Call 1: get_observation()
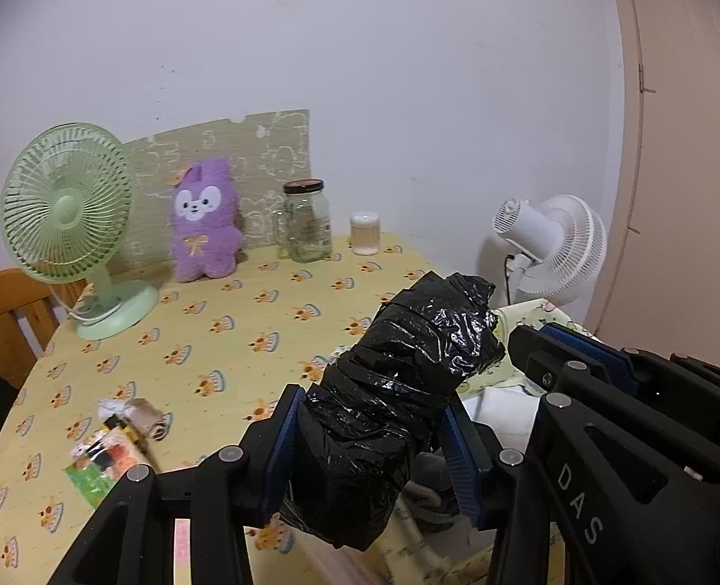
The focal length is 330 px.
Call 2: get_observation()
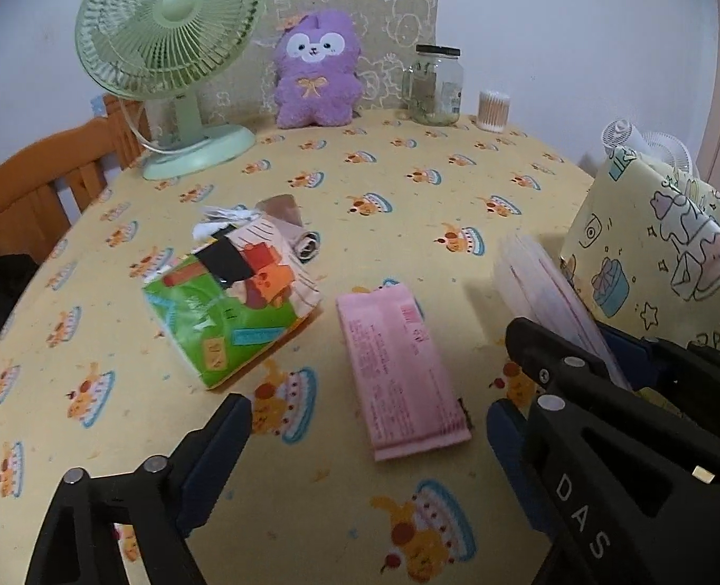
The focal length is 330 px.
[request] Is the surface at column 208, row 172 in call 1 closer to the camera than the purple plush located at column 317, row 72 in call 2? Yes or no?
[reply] No
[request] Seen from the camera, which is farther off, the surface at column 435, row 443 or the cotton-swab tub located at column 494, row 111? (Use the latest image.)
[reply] cotton-swab tub located at column 494, row 111
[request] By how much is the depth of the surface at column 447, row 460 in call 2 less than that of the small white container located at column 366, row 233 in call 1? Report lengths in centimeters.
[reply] 47.9
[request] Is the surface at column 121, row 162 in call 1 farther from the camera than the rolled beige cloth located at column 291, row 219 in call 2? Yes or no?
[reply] Yes
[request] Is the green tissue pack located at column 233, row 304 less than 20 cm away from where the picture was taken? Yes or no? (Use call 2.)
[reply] Yes
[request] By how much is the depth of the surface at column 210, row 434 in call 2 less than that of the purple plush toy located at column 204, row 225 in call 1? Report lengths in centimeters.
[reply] 43.7
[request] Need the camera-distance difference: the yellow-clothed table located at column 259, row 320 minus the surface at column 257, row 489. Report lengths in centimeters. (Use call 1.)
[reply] 36.1
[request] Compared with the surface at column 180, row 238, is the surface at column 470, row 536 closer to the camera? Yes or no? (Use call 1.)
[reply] Yes
